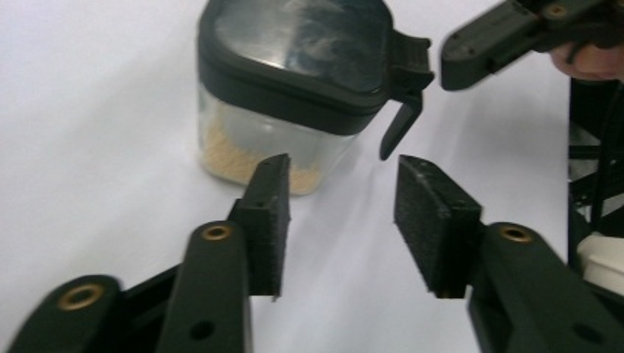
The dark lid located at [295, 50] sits 11.4 centimeters from the camera.
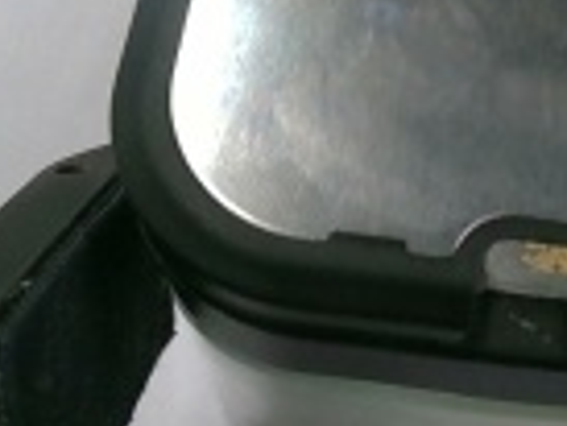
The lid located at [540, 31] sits 7.1 centimeters from the camera.
